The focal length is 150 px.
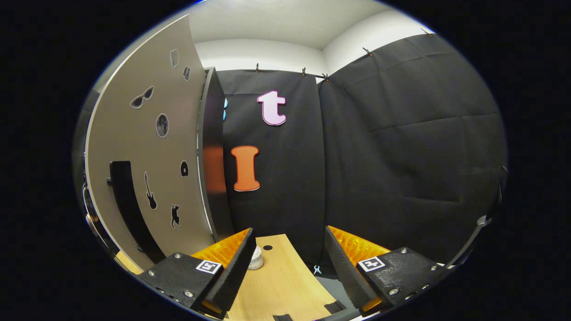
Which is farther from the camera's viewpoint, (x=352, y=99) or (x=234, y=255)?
(x=352, y=99)

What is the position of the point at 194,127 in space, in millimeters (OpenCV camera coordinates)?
(-264, -111, 361)

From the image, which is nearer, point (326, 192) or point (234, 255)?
point (234, 255)

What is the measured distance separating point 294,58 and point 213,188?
154.7cm

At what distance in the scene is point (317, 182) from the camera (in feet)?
3.320

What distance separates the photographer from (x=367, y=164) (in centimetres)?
73.1

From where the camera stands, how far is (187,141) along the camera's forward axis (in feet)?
1.047

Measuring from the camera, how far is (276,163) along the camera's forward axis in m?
0.943

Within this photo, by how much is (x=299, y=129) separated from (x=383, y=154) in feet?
1.879

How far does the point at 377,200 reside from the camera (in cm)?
65.4

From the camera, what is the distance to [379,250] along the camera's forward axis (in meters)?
0.073

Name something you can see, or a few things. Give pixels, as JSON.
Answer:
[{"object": "open cabinet door", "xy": [149, 168]}, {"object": "wooden tabletop", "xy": [282, 288]}]

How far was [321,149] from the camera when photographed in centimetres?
101.7

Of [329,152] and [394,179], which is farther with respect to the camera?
[329,152]

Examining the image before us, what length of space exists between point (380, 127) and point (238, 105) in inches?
33.53

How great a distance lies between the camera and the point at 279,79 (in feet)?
3.074

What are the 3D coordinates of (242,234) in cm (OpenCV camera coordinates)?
(-4.4, 8.4, 12.6)

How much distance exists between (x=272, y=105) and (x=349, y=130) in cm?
53.6
